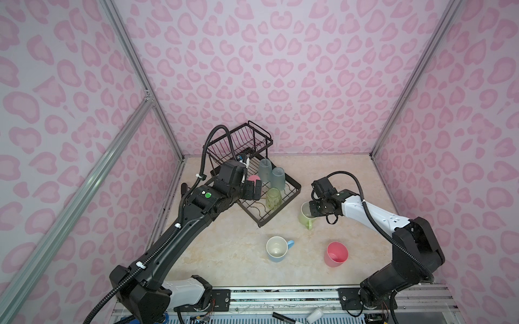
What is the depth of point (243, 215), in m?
0.96
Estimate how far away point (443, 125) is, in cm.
78.8
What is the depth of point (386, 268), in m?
0.56
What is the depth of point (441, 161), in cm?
80.5
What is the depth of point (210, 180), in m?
0.55
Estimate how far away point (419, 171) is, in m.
0.92
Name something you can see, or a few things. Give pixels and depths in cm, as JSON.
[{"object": "green transparent cup", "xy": [274, 196], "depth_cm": 91.9}, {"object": "blue mug white inside", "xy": [277, 247], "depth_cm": 85.6}, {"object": "pink cup", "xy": [336, 254], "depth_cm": 84.8}]
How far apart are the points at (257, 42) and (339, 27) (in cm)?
31.9
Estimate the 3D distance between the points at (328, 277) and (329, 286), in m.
0.03
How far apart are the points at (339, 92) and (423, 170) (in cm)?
51.7
